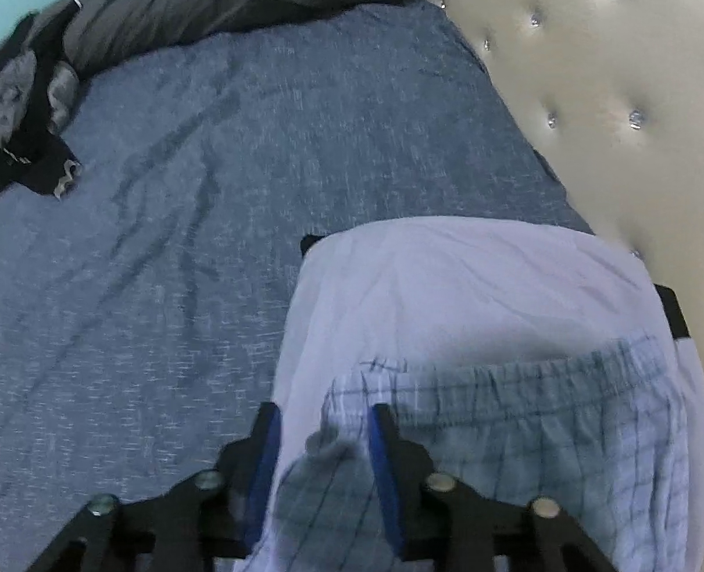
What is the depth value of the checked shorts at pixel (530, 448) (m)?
0.116
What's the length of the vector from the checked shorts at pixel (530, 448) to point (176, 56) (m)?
0.771
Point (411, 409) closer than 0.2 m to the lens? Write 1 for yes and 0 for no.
1
